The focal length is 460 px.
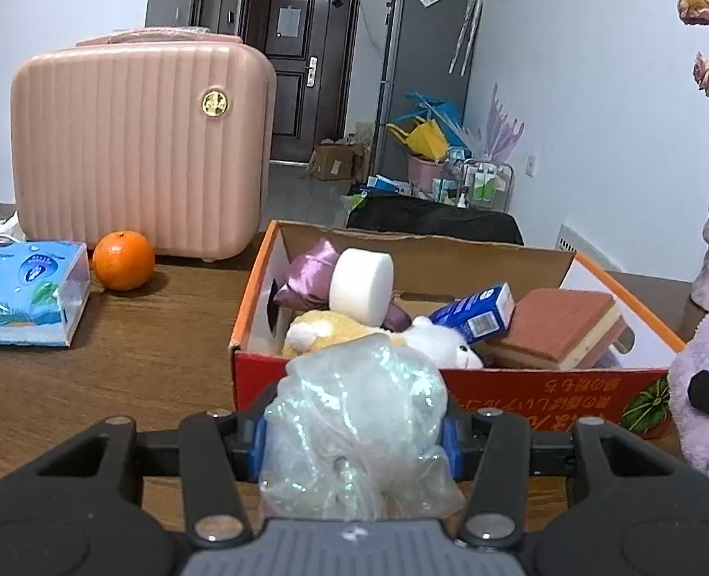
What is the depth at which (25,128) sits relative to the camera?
390mm

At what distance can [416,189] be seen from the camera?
108.05 inches

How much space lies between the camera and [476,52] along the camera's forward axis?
2597mm

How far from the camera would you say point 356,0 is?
3.926m

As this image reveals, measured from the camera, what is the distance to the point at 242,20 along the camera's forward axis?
13.008ft

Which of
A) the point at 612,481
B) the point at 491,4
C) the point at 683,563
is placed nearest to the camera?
the point at 683,563

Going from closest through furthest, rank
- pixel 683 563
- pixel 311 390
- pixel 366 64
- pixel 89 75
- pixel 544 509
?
pixel 683 563
pixel 311 390
pixel 544 509
pixel 89 75
pixel 366 64

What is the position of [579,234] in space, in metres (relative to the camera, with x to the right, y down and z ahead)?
(0.734, -0.172, 1.387)

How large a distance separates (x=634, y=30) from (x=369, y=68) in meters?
3.588

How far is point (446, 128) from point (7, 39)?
282.5 cm

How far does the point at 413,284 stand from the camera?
0.467 metres

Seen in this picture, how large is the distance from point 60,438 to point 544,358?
0.320 meters

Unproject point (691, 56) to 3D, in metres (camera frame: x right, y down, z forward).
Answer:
(0.820, -0.559, 0.802)

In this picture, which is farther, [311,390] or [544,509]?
[544,509]

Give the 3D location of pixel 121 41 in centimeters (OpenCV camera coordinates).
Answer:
(-27.1, -28.4, 43.5)

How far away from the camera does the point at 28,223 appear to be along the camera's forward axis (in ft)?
1.436

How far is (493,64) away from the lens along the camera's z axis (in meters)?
2.301

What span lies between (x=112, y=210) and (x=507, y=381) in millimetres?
417

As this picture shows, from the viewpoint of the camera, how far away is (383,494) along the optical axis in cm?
10.4

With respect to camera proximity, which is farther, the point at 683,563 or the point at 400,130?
the point at 400,130

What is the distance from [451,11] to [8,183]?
3.115 metres

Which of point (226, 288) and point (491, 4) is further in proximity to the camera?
point (491, 4)

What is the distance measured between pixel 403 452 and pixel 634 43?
1437mm
